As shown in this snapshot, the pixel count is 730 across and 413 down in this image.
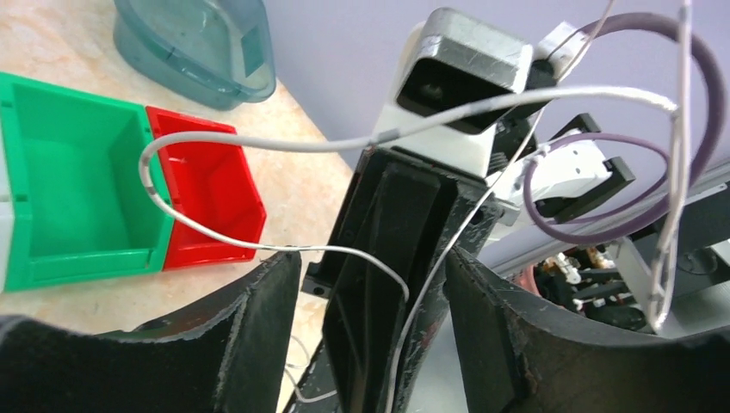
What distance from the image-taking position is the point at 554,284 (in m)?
0.986

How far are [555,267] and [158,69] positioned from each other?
52.75 inches

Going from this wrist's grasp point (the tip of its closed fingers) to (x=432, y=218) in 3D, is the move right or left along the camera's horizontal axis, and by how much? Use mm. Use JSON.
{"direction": "right", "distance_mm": 27}

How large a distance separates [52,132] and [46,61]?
0.407 feet

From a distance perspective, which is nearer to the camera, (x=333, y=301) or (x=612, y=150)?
(x=333, y=301)

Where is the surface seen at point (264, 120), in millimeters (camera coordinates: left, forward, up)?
(203, 707, 165)

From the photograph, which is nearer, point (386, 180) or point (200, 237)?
point (386, 180)

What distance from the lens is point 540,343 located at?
0.201 ft

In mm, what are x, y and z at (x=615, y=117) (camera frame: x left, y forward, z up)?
(-457, 687, 166)

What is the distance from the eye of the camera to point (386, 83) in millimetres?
833

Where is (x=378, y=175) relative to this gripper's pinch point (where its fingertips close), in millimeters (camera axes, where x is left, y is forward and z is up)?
(-3, 15, 33)

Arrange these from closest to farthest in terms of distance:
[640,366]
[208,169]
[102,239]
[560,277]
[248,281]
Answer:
[640,366], [248,281], [102,239], [208,169], [560,277]

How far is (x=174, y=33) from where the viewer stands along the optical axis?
0.629 meters

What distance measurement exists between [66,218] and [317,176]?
0.436 m

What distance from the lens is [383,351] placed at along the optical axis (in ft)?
0.490

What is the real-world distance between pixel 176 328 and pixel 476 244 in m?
0.123

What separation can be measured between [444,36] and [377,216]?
0.073m

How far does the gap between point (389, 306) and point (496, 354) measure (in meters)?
0.076

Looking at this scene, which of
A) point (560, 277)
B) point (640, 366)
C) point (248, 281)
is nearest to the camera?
point (640, 366)

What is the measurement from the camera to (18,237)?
0.918 ft

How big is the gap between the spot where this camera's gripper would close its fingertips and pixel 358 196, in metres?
0.033

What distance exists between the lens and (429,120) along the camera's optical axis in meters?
0.155

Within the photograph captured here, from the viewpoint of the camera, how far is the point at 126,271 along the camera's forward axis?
358 mm

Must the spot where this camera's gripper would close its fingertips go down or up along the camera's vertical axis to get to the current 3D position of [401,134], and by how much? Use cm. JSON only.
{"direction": "up", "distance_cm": 5.1}

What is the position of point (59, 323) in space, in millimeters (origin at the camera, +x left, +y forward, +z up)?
(276, 326, -104)

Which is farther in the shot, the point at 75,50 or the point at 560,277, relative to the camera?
the point at 560,277

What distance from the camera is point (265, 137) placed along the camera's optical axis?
2.212 feet
